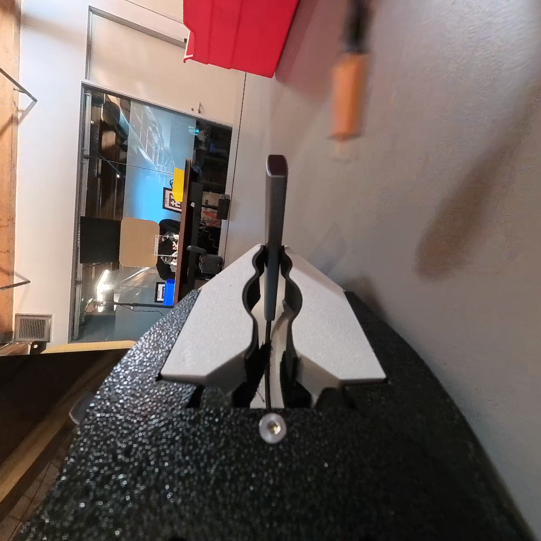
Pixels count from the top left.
| the thin dark grey hub @ x=275, y=210 depth from viewpoint (inches) | 4 |
| z offset the red bin @ x=237, y=32 from the grey table @ x=439, y=322 (inches) | 6 |
| the spot at x=182, y=89 depth value (inches) | 139 |
| the spot at x=153, y=276 distance from viewpoint (inches) | 149 |
| est. distance the red bin @ x=237, y=32 to the grey table @ x=439, y=322 (inches) | 13 |
| the spot at x=59, y=198 distance from lens (inches) | 126 |
